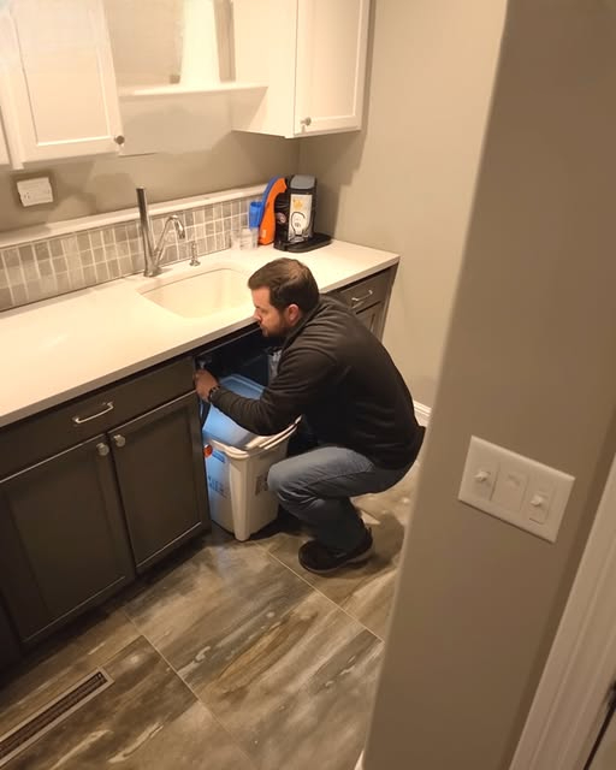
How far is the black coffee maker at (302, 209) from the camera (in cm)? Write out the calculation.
Endpoints: (302, 174), (302, 252)
Actual span ≈ 35.0 cm
Span in pixels = 252 - 174 = 78 px
Focal length ≈ 580 px
Depth = focal length · actual span / span in pixels = 580 · 35.0 / 78 = 260.3 cm
